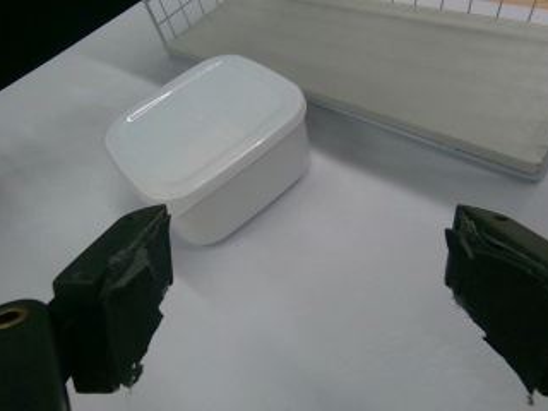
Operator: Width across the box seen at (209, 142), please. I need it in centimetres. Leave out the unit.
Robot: 12.2
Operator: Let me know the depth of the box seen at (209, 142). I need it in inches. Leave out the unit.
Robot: 9.2
